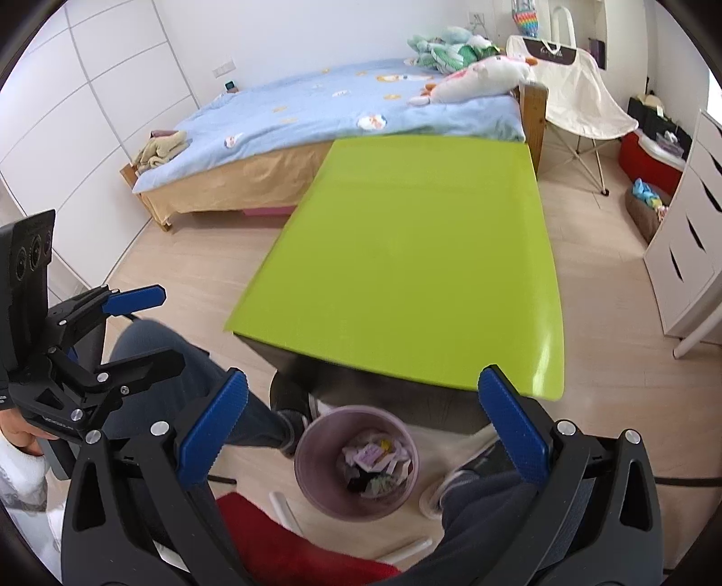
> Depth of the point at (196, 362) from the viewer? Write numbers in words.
twelve inches
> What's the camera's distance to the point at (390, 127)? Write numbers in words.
twenty-five inches
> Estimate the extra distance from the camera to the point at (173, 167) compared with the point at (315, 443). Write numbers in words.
twenty inches
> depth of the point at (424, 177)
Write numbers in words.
nineteen inches
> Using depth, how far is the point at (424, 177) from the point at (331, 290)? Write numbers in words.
twelve inches
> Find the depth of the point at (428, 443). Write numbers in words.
twenty-two inches
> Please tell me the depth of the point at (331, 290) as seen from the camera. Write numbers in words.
fifteen inches
